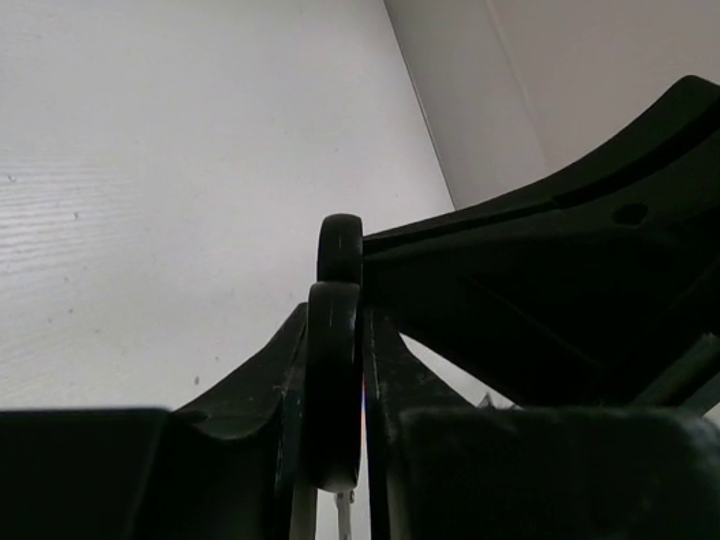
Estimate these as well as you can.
> is the spot at (117,231) further away than 70 cm from cam
No.
> Please compute the straight-line distance between the spot at (494,142) and the spot at (165,41).
58.7 cm.
> Which one is farther, camera-wise: the spot at (254,303) or the spot at (494,142)?
The spot at (494,142).
> How far into the scene is the spot at (408,327), counting from the camera?
15.5 cm.
> camera to the spot at (472,157) distance pls
90.0 cm.
> i need the depth for the spot at (165,41)
43.5 cm.
> How far from the camera would you say the spot at (98,177) is?
35.7 cm.
